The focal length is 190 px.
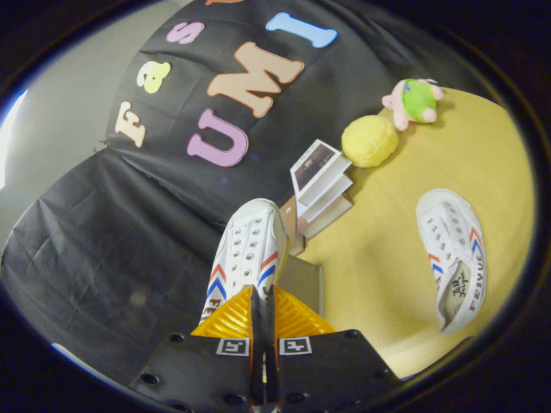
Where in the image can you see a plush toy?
(413, 101)

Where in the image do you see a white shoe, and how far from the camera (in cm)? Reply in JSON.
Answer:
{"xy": [247, 258], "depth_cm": 15.8}

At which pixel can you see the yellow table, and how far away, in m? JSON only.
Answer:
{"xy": [385, 275], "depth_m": 0.257}

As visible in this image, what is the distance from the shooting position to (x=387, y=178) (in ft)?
1.297

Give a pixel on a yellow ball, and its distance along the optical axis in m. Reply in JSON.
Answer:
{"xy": [369, 141], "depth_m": 0.392}

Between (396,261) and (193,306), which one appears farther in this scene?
(193,306)

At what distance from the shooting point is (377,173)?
43.5 cm

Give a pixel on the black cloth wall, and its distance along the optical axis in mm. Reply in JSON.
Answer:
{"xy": [121, 241], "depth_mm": 772}

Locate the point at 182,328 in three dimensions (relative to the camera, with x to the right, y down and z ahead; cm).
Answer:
(-47.3, 72.9, 68.7)

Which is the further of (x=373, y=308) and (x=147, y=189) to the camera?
(x=147, y=189)

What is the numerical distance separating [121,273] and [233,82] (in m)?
1.231

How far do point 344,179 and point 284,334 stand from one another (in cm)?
43.1

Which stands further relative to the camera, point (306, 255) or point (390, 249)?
point (306, 255)

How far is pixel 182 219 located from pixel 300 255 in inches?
32.71

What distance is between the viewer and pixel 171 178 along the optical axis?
106.2 centimetres

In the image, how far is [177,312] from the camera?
73.4cm

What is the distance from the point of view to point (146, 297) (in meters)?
0.681

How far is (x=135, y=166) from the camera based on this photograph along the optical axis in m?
1.033

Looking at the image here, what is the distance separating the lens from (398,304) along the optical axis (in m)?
0.198

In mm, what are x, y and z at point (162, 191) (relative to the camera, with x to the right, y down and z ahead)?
(-721, -120, 1054)

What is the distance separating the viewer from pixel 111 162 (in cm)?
95.4

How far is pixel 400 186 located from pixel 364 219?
4.85 inches
